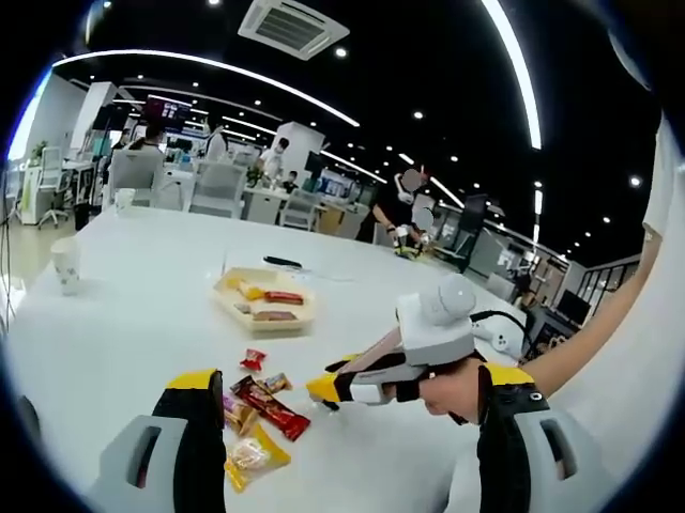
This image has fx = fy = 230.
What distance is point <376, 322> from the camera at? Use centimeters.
52.9 cm.
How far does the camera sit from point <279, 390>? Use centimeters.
25.1 cm.
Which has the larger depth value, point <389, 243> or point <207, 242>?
Point <389, 243>.
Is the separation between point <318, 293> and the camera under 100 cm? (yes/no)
Yes.
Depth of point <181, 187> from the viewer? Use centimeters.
181.8 cm.
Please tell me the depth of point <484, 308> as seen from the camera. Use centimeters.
100.6 cm.
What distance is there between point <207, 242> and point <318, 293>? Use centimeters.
38.9 cm.
